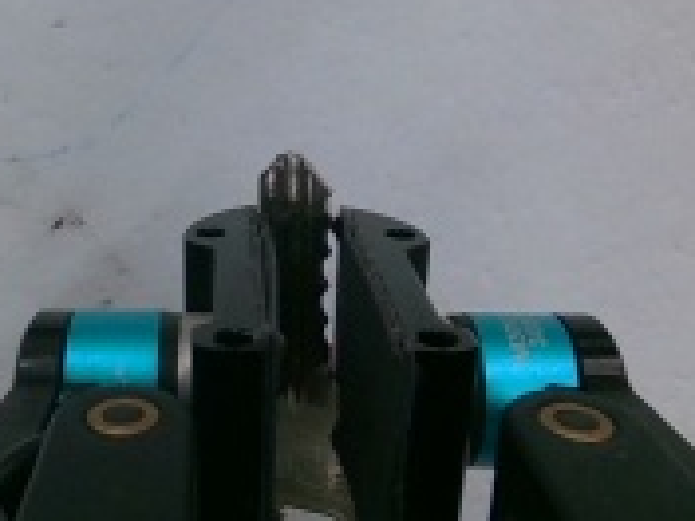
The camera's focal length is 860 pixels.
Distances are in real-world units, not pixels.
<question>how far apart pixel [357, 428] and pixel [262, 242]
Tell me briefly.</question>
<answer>The estimated distance from pixel [262, 242] to pixel [357, 428] is 2.5 centimetres.</answer>
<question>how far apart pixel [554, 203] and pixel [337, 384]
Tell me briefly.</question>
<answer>The estimated distance from pixel [337, 384] to pixel [554, 203] is 5.9 centimetres.</answer>
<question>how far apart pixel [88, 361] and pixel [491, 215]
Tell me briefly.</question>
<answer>The estimated distance from pixel [491, 215] to pixel [88, 361] is 8.0 centimetres.</answer>
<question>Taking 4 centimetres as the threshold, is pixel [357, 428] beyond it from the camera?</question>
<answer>Yes</answer>
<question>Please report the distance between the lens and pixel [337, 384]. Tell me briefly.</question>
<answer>Judging by eye, pixel [337, 384] is 10.4 centimetres from the camera.</answer>
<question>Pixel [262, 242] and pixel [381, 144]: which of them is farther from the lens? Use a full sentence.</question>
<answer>Between pixel [262, 242] and pixel [381, 144], the greater distance from the camera belongs to pixel [381, 144].</answer>
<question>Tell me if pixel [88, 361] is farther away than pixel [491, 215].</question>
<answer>No</answer>
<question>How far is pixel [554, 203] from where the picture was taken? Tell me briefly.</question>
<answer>Pixel [554, 203] appears at a camera distance of 14.5 centimetres.</answer>
